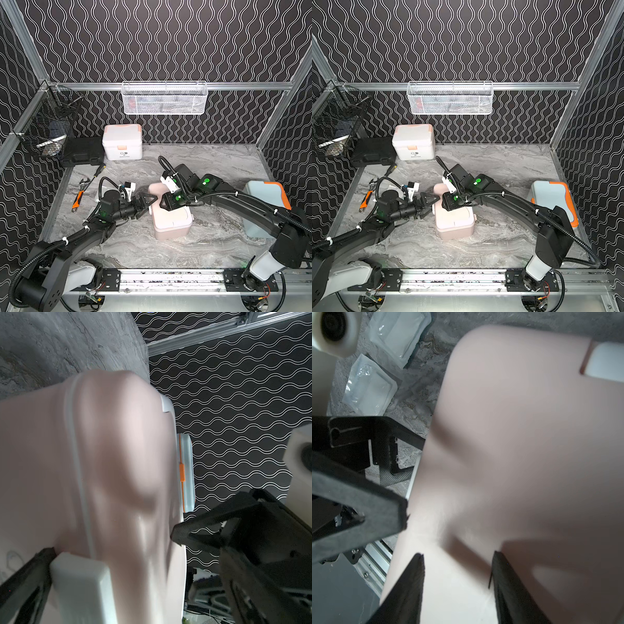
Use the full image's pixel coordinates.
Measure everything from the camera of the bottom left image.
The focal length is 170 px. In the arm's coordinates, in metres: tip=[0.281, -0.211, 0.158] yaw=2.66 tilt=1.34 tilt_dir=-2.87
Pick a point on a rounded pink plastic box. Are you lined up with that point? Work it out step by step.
Rounded pink plastic box: pixel (15, 474)
Spot straight below the gripper: (139, 558)
Offset right in the image ~ -0.030 m
Offset up in the image ~ 0.042 m
Image right, in the arm's axes = (cos(yaw), sin(yaw)) = (cos(2.66), sin(2.66)) = (-0.886, 0.463)
Image up, in the arm's axes = (-sin(yaw), cos(yaw)) = (-0.463, -0.886)
Move = offset right * image right + offset up * image up = -0.030 * (-0.886, 0.463) + 0.042 * (-0.463, -0.886) = (0.007, -0.051) m
Goal = tip + move = (0.281, -0.211) + (0.007, -0.051) = (0.288, -0.262) m
Distance to move = sqrt(0.007**2 + (-0.051)**2) = 0.051 m
Lined up (within 0.02 m)? 0.051 >= 0.02, so no
